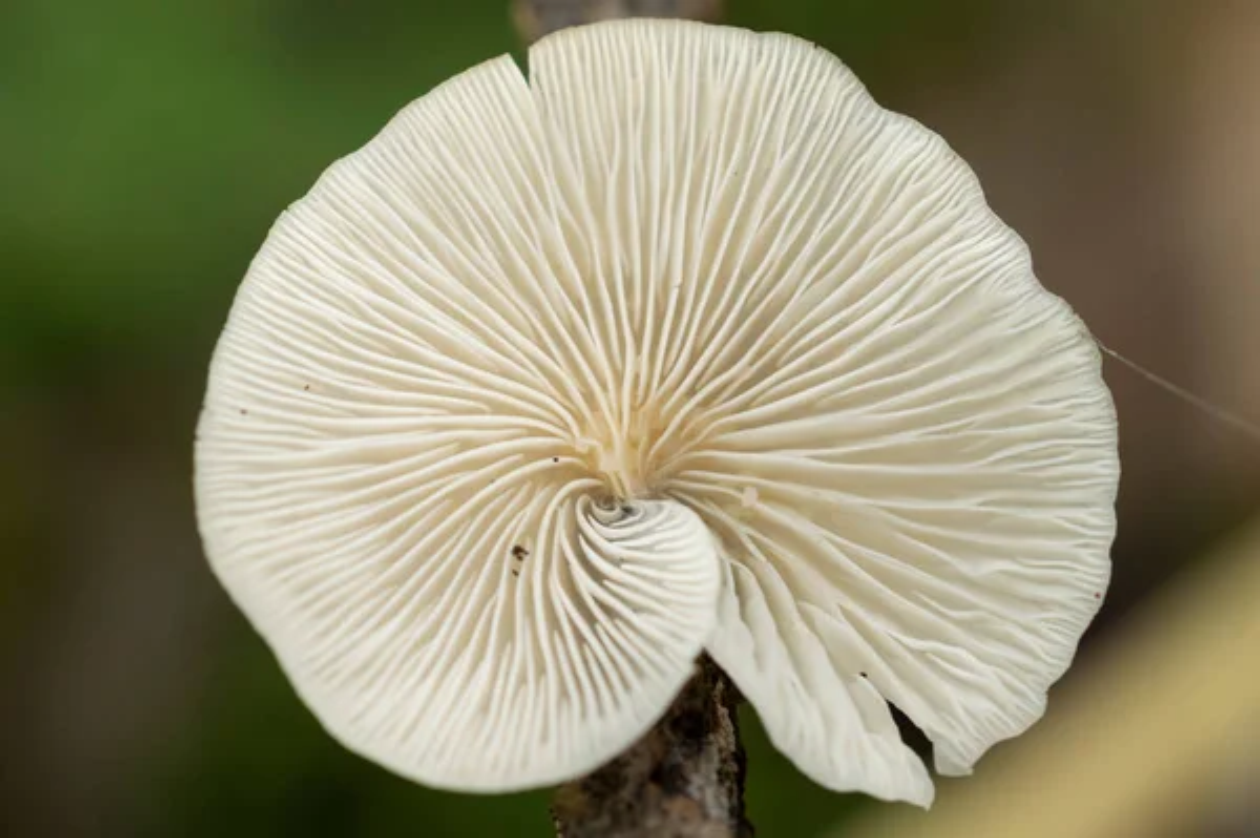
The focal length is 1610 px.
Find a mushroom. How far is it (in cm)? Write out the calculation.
Location: (656, 425)
Endpoints: (208, 393), (1116, 456)
Span in pixels = sqrt((1116 - 208)**2 + (456 - 393)**2) = 910 px
True span ~ 2.5 cm
Depth = focal length * true span / span in pixels = 1610 * 2.5 / 910 = 4.4 cm
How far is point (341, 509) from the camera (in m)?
0.043
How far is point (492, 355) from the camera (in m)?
0.044
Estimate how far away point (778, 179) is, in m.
0.044
